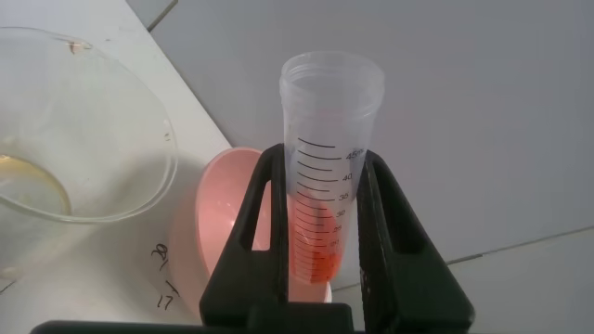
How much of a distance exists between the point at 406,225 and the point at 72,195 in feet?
0.673

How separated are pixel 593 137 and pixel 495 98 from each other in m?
0.089

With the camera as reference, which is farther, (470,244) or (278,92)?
(470,244)

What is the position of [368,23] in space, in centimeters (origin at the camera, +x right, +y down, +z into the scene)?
(6.4, -12.7, 26.0)

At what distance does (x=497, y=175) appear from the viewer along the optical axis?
29.3cm

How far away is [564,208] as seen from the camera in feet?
0.954

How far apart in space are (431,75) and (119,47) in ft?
0.931

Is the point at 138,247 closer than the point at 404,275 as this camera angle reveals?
No

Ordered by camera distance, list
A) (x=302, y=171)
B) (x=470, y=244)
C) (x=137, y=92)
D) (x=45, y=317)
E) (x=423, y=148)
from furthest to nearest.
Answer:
(x=470, y=244) > (x=423, y=148) > (x=137, y=92) > (x=45, y=317) > (x=302, y=171)

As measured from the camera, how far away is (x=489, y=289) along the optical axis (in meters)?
0.358

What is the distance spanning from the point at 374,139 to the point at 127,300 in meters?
0.250

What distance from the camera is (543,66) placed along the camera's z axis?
0.242 meters

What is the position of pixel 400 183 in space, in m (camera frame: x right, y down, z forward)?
(0.113, 0.014, 0.322)

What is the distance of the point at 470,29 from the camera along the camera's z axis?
24.3cm

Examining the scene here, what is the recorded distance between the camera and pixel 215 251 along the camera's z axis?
0.844 feet

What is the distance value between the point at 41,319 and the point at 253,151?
0.552ft

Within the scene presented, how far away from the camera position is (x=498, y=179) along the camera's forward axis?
0.964 feet

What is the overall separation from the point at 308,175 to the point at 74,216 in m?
0.166

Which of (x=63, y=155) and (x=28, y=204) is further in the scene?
(x=63, y=155)

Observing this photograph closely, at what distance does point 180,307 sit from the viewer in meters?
0.223

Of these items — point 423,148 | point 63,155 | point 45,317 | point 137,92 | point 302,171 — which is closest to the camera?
point 302,171

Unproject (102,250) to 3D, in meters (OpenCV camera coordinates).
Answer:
(-0.126, 0.052, 0.195)

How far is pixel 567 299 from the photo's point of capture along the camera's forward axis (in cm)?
33.6
